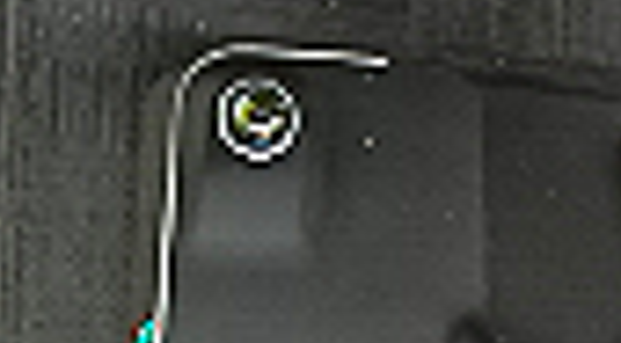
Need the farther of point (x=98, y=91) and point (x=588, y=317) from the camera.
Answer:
I'd go with point (x=98, y=91).
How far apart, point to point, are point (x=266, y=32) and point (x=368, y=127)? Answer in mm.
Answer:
I get 305 mm.
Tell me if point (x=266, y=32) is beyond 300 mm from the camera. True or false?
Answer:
True
